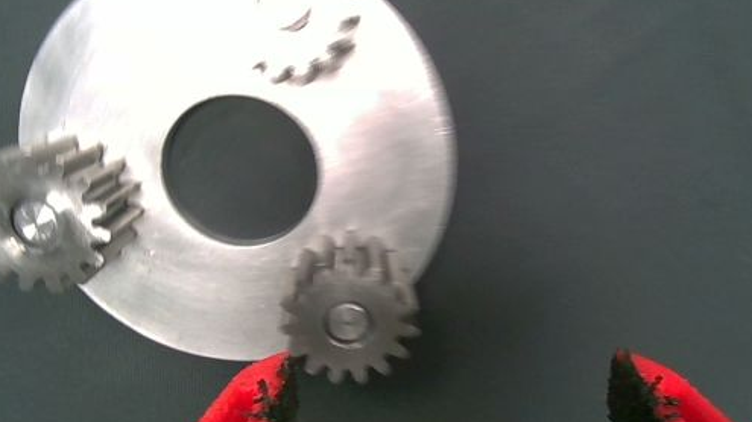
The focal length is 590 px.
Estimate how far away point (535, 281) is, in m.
0.204
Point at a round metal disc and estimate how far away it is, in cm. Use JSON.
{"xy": [152, 41], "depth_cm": 16.8}
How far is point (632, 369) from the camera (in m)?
0.085
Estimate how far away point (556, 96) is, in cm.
18.5
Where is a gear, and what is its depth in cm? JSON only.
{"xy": [52, 214], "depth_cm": 15.5}
